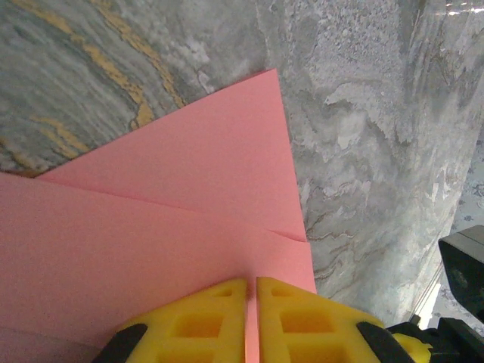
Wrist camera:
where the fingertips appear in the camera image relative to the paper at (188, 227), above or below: below
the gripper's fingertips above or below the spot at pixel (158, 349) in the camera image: above
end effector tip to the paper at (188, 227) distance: 1.4in
